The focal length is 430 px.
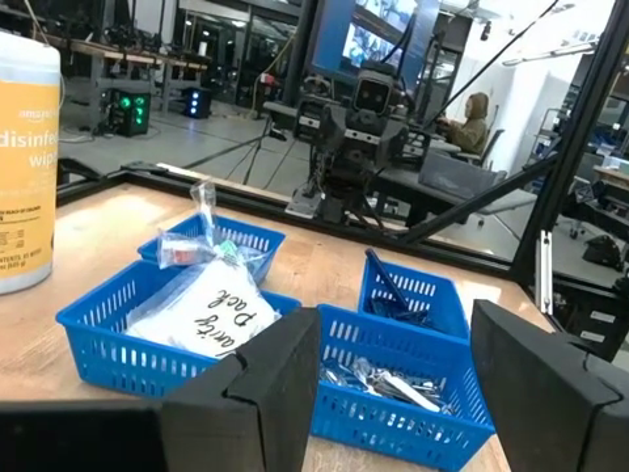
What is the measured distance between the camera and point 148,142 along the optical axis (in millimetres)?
4244

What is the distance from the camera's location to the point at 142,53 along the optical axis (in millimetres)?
4201

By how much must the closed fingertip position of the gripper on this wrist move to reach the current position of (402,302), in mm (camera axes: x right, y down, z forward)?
(88, 61, 404)

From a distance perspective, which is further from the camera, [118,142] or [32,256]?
[118,142]

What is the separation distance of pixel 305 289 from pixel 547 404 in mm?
476

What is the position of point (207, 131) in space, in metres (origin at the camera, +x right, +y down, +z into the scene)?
(-1.200, -1.184, 4.974)

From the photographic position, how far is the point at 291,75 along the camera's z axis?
4.138 feet

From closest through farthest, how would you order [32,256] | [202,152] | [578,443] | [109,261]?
[578,443]
[32,256]
[109,261]
[202,152]

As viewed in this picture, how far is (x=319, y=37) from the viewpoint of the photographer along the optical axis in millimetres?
1186

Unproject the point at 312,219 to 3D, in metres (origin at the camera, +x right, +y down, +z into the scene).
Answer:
(-0.001, -0.029, 0.755)

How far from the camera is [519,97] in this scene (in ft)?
13.021

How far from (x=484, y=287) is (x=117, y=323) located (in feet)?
1.796

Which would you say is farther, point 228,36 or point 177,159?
point 228,36

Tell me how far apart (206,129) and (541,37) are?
3662 mm

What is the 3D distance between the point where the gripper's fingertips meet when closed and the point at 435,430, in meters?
0.224

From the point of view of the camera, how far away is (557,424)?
0.210ft

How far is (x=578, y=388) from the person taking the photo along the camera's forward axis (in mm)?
59

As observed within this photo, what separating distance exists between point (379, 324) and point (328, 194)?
410 millimetres

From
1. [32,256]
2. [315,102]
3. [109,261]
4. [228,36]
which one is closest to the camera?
[32,256]

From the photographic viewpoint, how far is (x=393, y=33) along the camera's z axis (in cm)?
127.2

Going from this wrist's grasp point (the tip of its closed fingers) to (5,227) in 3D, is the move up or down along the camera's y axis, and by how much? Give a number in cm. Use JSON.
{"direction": "up", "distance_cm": 2.7}

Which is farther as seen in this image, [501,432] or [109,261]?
[109,261]

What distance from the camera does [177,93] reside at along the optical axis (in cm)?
496.9

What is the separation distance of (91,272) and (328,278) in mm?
279

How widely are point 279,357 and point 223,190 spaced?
75.5 cm

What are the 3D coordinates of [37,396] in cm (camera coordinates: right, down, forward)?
(-18.7, 10.9, 30.3)

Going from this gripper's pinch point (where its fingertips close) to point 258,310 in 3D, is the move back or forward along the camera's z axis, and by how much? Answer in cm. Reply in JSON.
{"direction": "forward", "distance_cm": 20.8}
